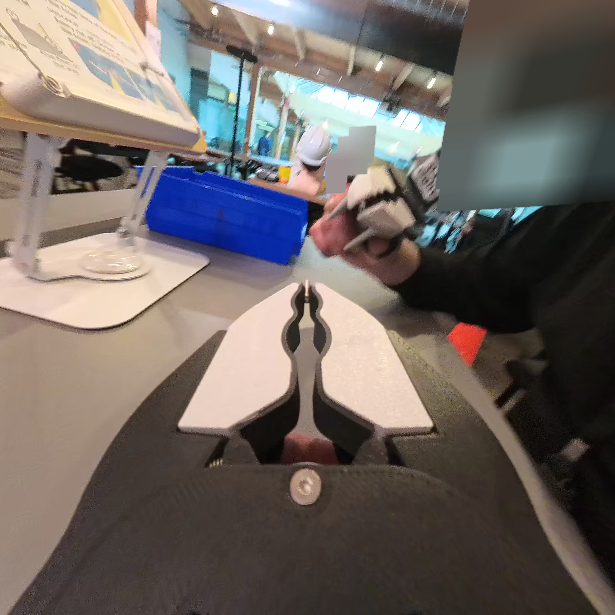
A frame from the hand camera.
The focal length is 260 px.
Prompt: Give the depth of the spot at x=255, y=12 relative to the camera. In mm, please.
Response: 3262 millimetres

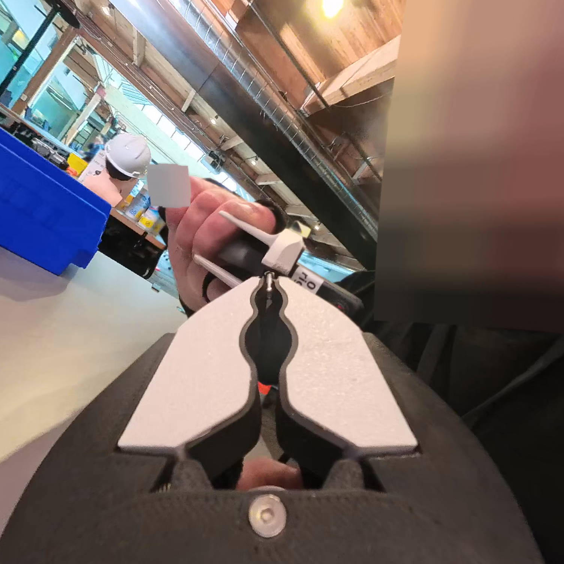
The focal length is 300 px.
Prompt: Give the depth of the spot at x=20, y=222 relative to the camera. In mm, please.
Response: 348 millimetres

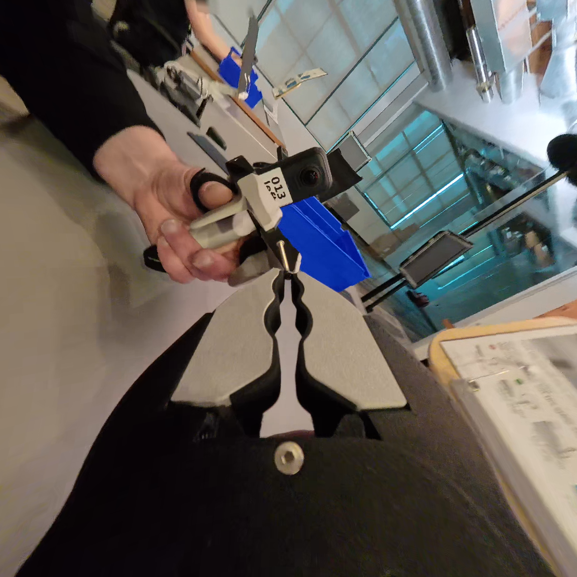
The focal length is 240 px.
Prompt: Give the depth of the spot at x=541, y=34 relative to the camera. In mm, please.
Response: 2611 millimetres

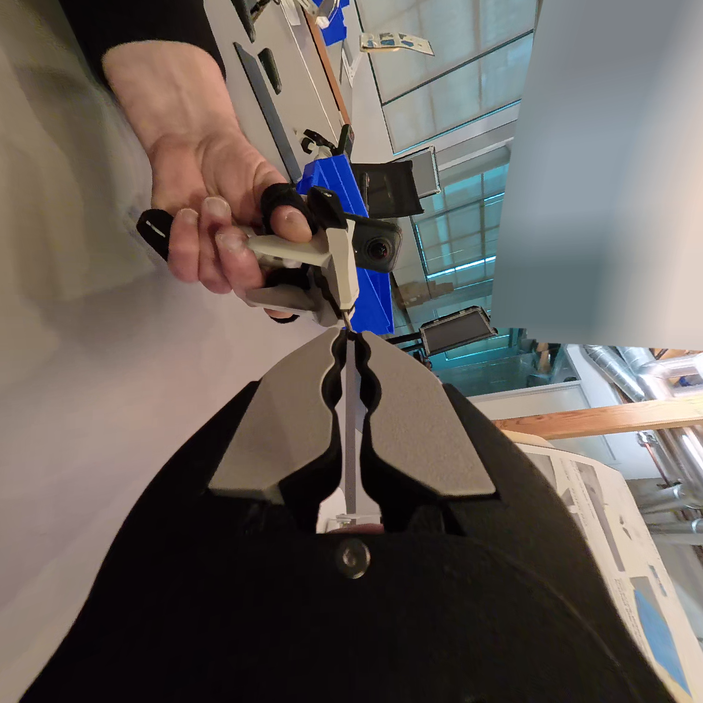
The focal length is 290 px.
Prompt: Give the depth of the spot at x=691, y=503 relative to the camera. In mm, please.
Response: 2337 millimetres

